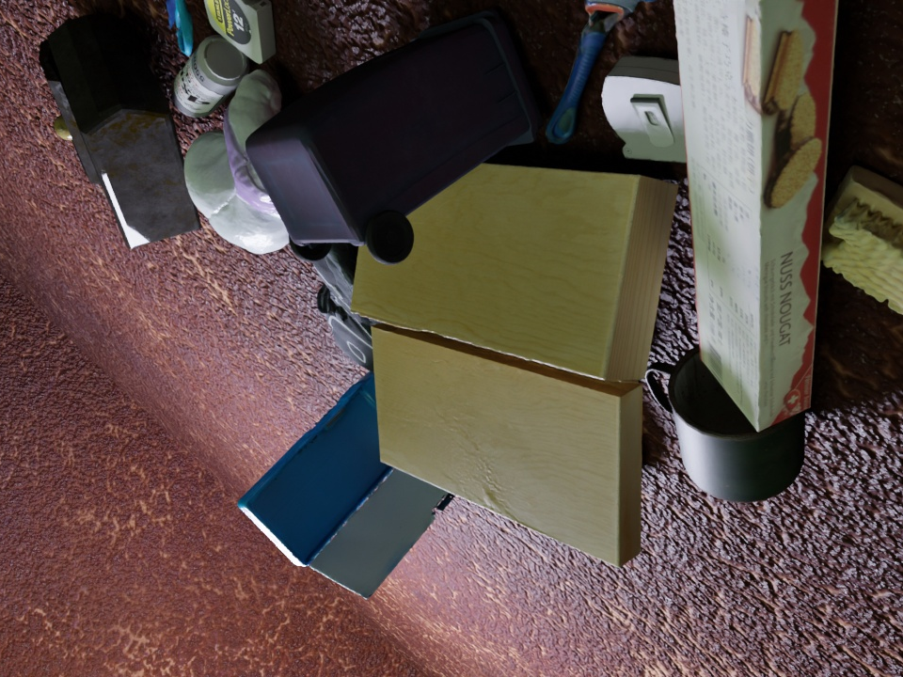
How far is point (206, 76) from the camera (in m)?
0.736
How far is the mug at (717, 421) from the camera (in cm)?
57.9
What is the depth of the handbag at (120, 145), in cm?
85.9
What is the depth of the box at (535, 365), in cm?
60.9
